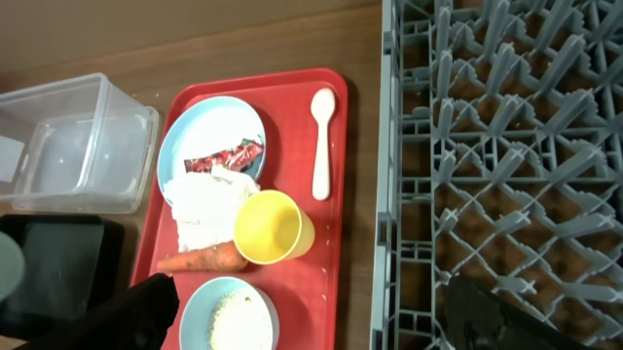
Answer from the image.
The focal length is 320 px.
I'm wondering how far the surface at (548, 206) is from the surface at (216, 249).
37.0 centimeters.

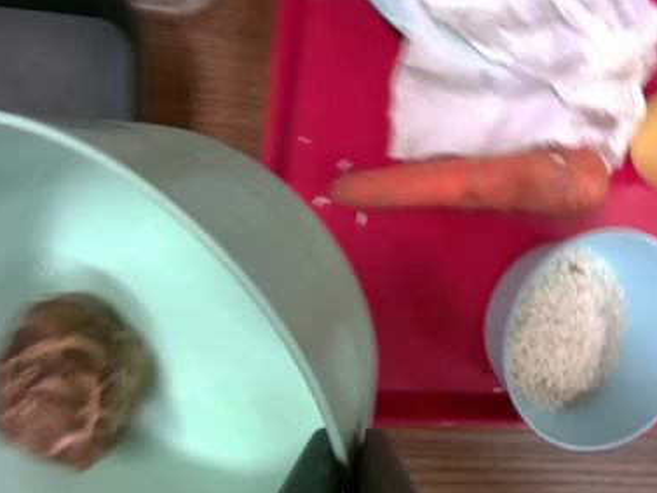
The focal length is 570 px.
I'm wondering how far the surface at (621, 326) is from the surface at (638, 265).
4.1 centimeters.

